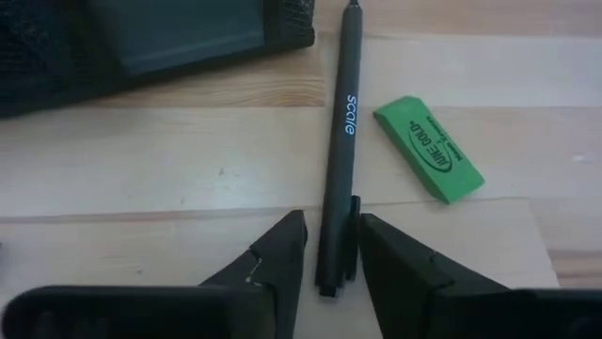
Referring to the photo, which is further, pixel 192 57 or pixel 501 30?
pixel 501 30

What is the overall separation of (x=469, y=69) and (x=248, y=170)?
0.098m

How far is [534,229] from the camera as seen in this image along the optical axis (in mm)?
101

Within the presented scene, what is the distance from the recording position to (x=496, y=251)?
97 mm

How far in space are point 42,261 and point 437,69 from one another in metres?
0.145

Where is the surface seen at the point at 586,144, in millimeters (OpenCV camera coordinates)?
(110, -10, 116)

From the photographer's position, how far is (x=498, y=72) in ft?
0.408

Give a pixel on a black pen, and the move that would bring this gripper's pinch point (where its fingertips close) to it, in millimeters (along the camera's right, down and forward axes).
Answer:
(343, 112), offset (4, -38, -6)

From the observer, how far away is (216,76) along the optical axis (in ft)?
0.352

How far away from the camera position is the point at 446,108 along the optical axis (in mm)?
114

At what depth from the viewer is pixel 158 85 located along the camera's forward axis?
104mm

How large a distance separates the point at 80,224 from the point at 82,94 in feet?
0.145

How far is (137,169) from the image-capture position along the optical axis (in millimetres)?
92

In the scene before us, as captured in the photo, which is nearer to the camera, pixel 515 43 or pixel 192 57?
pixel 192 57

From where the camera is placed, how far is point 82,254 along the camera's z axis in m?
0.082

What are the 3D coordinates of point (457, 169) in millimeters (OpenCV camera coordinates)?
(53, -1, 103)

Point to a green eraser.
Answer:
(428, 149)

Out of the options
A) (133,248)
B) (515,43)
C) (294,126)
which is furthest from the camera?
(515,43)
